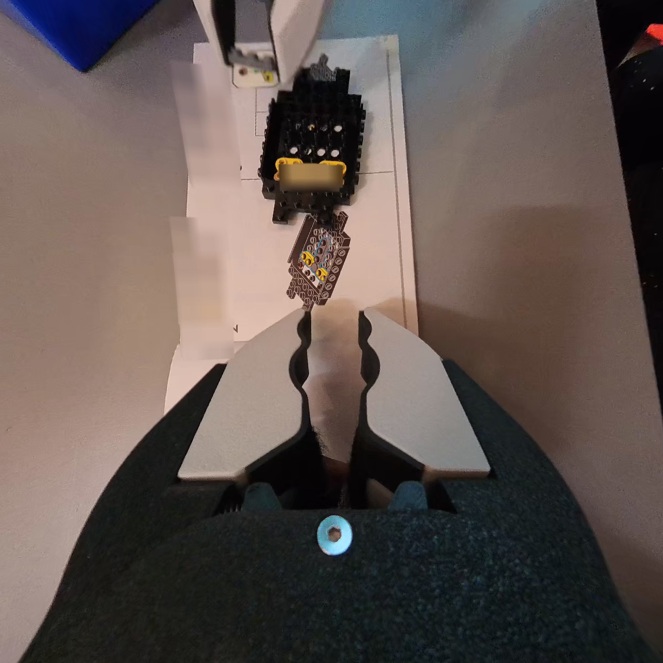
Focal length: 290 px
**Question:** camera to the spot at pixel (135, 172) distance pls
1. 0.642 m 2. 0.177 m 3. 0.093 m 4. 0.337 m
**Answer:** 2

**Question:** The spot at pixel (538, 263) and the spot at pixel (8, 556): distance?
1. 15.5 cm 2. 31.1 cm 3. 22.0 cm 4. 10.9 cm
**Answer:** 2

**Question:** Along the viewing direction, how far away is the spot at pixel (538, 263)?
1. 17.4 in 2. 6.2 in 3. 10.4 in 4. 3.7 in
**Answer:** 2

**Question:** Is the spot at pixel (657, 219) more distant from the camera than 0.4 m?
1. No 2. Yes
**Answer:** 1

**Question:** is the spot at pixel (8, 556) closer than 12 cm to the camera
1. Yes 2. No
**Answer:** 2

